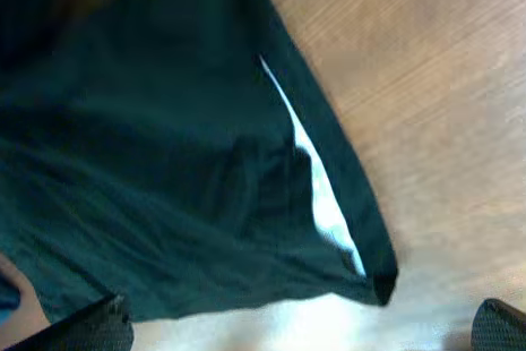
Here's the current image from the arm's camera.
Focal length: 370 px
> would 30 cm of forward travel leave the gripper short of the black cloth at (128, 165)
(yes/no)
no
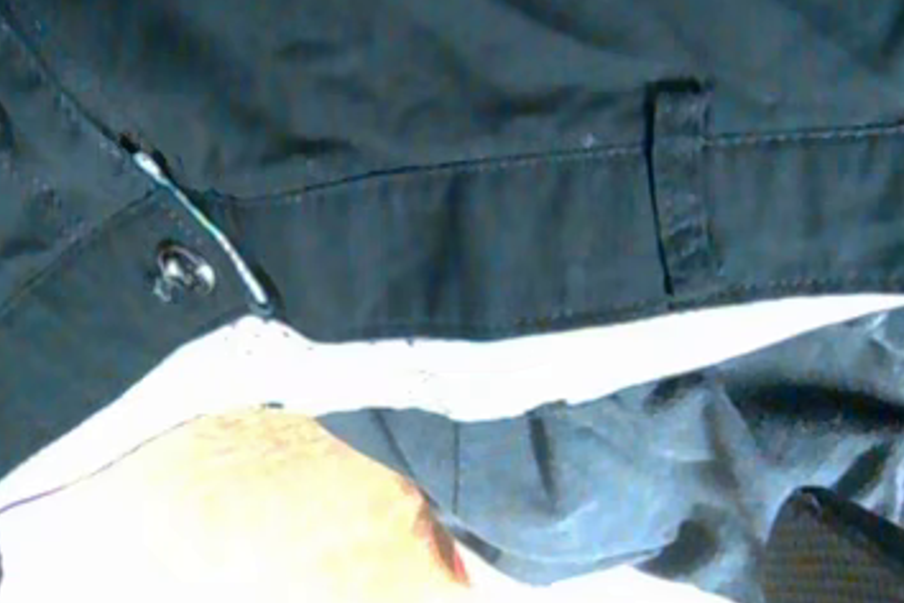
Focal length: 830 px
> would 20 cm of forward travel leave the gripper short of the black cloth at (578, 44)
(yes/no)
no
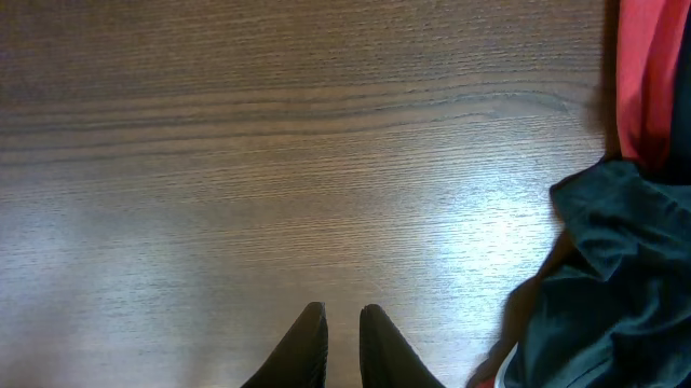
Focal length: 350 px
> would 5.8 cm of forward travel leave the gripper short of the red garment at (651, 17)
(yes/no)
yes
